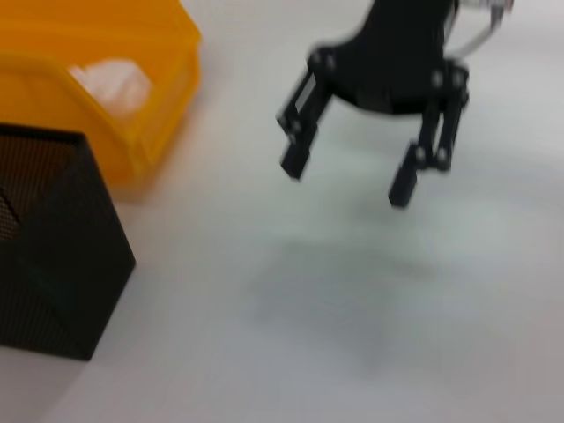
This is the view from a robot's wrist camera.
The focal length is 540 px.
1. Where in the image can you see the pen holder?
x=53, y=256
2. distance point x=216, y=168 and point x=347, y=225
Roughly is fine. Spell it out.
eleven centimetres
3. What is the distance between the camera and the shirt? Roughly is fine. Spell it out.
shirt not found
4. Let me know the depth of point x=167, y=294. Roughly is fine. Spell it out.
thirty-three centimetres
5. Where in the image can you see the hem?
hem not found
